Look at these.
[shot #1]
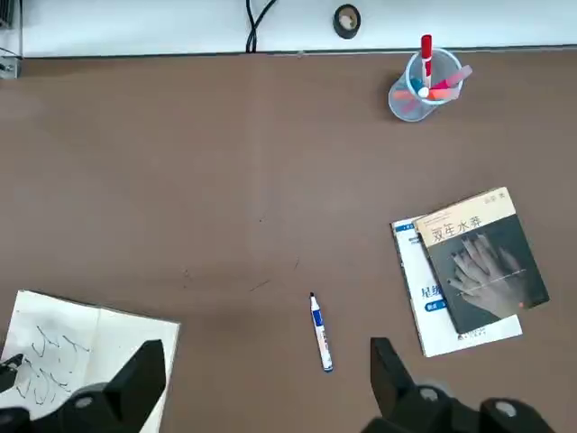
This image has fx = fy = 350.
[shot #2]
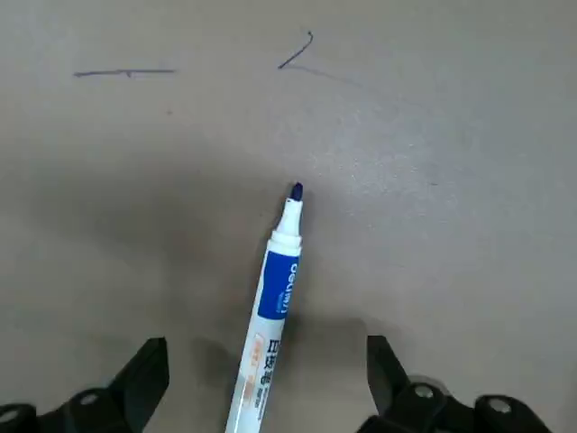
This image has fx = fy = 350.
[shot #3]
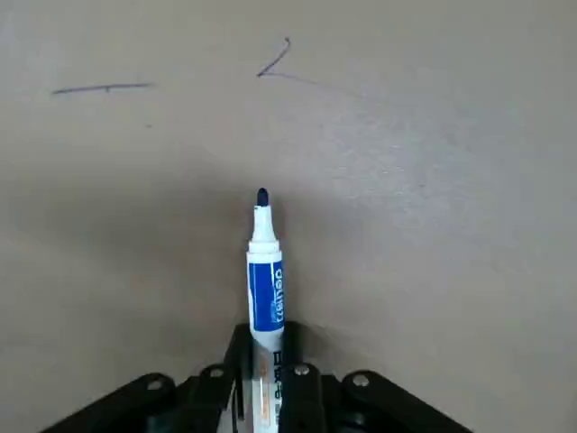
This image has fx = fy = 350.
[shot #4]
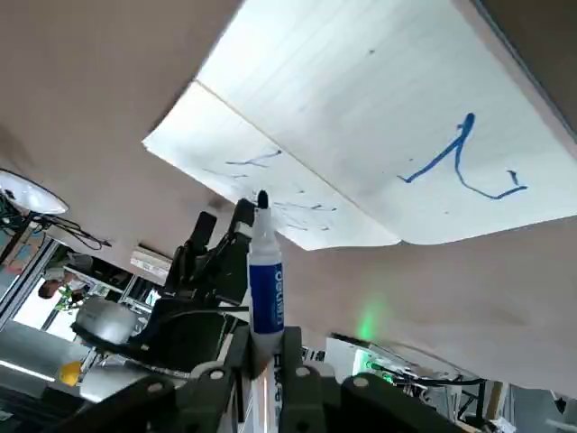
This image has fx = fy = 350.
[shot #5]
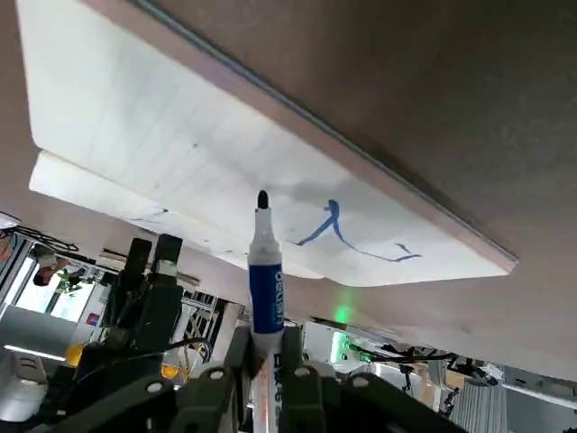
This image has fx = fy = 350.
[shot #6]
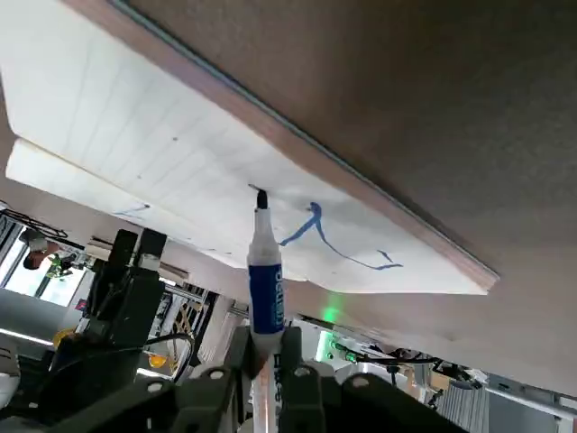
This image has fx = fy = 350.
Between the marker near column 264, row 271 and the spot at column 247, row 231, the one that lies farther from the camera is the spot at column 247, row 231.
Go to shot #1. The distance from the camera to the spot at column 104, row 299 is 60.8 cm.
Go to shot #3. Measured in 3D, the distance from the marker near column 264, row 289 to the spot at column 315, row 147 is 6.3 cm.
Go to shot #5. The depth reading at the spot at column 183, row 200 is 19.7 cm.
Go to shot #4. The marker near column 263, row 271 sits 13.5 cm from the camera.
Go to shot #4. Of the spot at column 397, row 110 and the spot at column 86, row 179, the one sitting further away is the spot at column 86, row 179.
